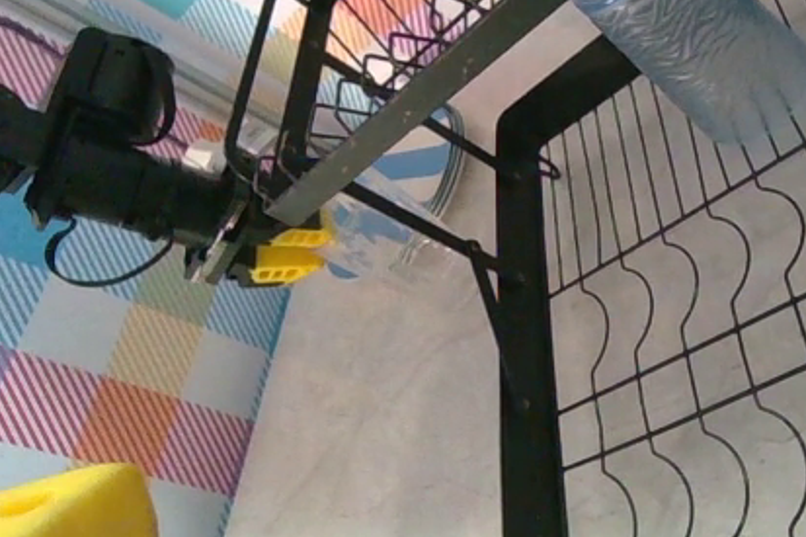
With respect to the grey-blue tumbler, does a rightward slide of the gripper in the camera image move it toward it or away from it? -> toward it
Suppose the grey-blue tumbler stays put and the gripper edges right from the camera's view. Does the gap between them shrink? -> yes
